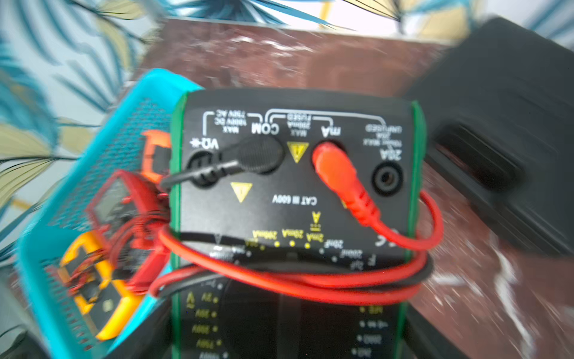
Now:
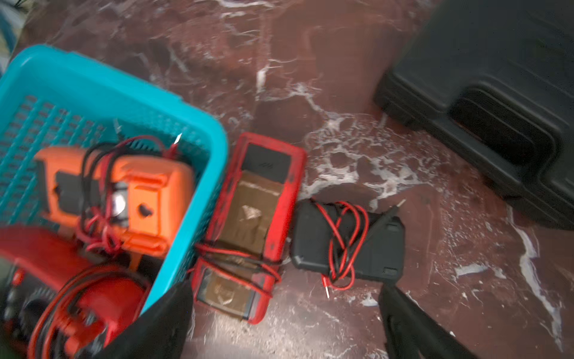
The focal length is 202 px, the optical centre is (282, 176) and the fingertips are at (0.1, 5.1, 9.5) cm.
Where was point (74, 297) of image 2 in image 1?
[146, 222]
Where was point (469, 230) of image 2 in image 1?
[450, 245]
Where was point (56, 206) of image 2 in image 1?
[148, 166]
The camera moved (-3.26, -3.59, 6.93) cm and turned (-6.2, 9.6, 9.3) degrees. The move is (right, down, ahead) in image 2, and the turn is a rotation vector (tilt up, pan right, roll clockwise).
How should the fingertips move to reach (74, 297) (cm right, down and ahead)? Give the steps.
Same point in image 1: (146, 222)
Lens distortion: small
With the camera's turn undone = (146, 222) rotated by (6.2, -9.6, -9.3) degrees = (104, 231)
Parallax in y = 231 - 297 = -66 px
Pixels from centre = 231 - 176 = 55 px
Depth = (focal length * move down - pixels from centre * move ahead) / parallax = (202 * (-3.59) - 55 * 6.93) / (-66) = (-725.18 - 381.15) / (-66) = -1106.33 / (-66) = 16.8 cm
Right of the camera: about -17.3 cm
Down from the camera: about 9.4 cm
From the fingertips = (right, down, depth) - fingertips = (-17.3, 9.4, 16.8) - (0.1, 5.1, 9.5) = (-17.4, 4.3, 7.3) cm
Would the fingertips close on that exact spot? no
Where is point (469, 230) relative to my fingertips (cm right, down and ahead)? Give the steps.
Same point in image 1: (450, 245)
Lens distortion: small
With the camera's turn undone = (450, 245) rotated by (6.2, -9.6, -9.3) degrees = (402, 194)
Parallax in x = 402 - 469 = -67 px
Pixels from centre = 402 - 282 = 120 px
Depth = (focal length * move right - pixels from centre * move ahead) / parallax = (202 * (-3.26) - 120 * 6.93) / (-67) = (-658.52 - 831.6) / (-67) = -1490.12 / (-67) = 22.2 cm
Right of the camera: about 20.7 cm
Down from the camera: about 5.6 cm
From the fingertips = (right, down, depth) - fingertips = (20.7, 5.6, 22.2) - (0.1, 5.1, 9.5) = (20.6, 0.5, 12.7) cm
Would the fingertips close on that exact spot? no
